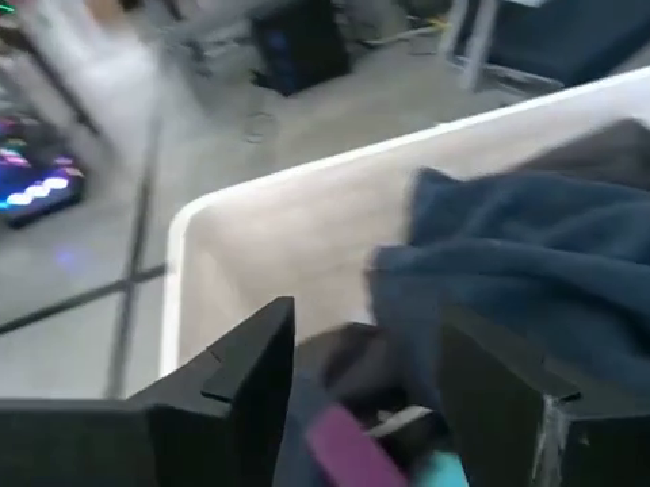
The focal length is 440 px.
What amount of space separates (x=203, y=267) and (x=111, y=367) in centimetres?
181.5

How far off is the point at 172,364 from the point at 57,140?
117.69 inches

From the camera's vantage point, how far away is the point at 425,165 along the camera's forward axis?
27.4cm

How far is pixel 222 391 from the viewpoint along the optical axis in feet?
0.205

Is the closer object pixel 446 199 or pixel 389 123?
pixel 446 199

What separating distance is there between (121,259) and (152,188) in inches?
21.29

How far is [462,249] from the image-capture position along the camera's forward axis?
16.7 cm

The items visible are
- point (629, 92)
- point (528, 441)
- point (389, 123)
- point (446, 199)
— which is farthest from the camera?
point (389, 123)

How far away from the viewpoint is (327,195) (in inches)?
10.94

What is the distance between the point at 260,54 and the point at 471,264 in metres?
2.758

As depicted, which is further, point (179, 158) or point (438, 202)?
point (179, 158)

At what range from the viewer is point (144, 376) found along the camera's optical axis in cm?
172.7

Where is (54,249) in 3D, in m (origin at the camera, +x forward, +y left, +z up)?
(2.511, 1.584, -0.036)

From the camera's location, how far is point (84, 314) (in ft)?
6.804

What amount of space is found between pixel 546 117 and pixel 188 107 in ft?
10.590

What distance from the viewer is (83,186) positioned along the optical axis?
2787mm

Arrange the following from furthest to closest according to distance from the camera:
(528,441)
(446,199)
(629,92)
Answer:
1. (629,92)
2. (446,199)
3. (528,441)

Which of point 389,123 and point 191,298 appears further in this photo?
point 389,123

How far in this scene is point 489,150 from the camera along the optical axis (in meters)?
0.277

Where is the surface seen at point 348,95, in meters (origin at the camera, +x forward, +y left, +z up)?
(2.629, -0.139, 0.884)

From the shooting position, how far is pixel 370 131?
2.332m

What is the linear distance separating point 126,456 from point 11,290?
292.2 centimetres

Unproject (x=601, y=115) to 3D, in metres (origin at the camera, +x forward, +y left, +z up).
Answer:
(0.275, -0.171, 0.079)
